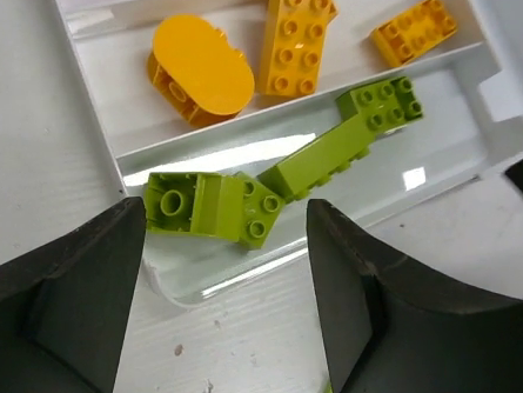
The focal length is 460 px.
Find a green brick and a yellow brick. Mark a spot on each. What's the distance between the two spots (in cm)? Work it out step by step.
Green brick: pixel (185, 204), depth ~ 23.0 cm
Yellow brick: pixel (402, 39), depth ~ 30.9 cm
Difference across the image ~ 17.0 cm
Depth difference = 30.9 - 23.0 = 7.9 cm
Distance = sqrt(difference across the image**2 + depth difference**2) = sqrt(17.0**2 + 7.9**2) = 18.7 cm
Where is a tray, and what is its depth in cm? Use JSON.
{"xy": [501, 90], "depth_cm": 34.9}
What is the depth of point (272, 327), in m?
0.260
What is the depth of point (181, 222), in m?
0.232
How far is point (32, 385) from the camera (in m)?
0.071
